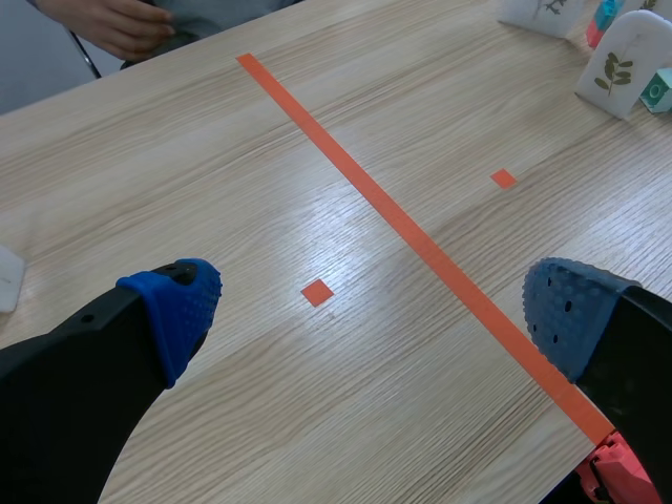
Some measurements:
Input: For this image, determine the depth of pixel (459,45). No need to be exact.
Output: about 0.52 metres
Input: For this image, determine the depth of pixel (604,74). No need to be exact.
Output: about 0.44 metres
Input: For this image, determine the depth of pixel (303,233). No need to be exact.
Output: about 0.38 metres
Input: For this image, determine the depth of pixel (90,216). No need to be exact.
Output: about 0.39 metres
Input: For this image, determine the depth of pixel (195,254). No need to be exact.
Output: about 0.37 metres
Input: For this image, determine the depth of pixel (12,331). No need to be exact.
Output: about 0.33 metres
